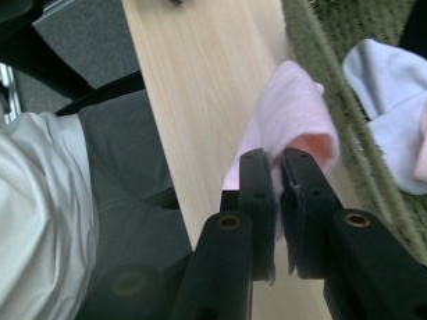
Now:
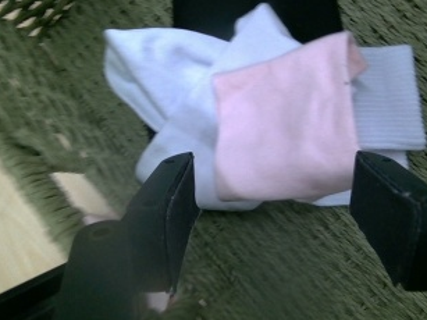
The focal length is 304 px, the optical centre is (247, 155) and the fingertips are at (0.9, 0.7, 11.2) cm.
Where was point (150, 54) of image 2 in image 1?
[389, 65]
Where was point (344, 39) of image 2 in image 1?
out of view
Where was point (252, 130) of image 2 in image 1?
out of view
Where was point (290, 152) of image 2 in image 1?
out of view
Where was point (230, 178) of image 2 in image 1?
out of view
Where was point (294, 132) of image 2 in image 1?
out of view
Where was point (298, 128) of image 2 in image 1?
out of view
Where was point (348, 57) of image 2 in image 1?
out of view
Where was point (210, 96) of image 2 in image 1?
[421, 108]
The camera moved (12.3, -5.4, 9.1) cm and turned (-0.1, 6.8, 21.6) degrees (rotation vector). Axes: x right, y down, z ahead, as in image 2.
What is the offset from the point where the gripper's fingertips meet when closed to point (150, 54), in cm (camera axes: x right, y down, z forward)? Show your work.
In image 1: (389, 65)
Lens distortion: small
Without the rotation = (389, 65) rotated by (0.1, -6.8, -21.6) degrees = (307, 30)
Shift in x = 307 − 150 = 157 px
Pixels from centre = 307 − 247 = 60 px
Depth = (focal length × move right − pixels from centre × move ahead) / shift = (304 × 12.3 − 60 × 9.1) / 157 = (3739.2 − 546) / 157 = 3193.2 / 157 = 20.3 cm
Right of the camera = (x − centre x) × depth / focal length = (150 − 247) × 20.3 / 304 = -6.5 cm
Down from the camera = (y − centre y) × depth / focal length = (54 − 155) × 20.3 / 304 = -6.7 cm
From the fingertips = (right, down, depth) − fingertips = (-6.5, -6.7, 20.3) − (0.9, 0.7, 11.2) = (-7.4, -7.4, 9.1) cm
If I closed now, would that point be between the fingertips? no
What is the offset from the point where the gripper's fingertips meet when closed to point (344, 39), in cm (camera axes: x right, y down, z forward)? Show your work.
In image 1: out of view, so can't triangulate
Depth by eye ≈ 16.0 cm
Right of the camera = (x − centre x) × depth / focal length = (344 − 247) × 16.0 / 304 = 5.1 cm
Down from the camera = (y − centre y) × depth / focal length = (39 − 155) × 16.0 / 304 = -6.1 cm
From the fingertips = (right, down, depth) − fingertips = (5.1, -6.1, 16.0) − (0.9, 0.7, 11.2) = (4.2, -6.8, 4.8) cm
If I closed now, would that point be between the fingertips? no
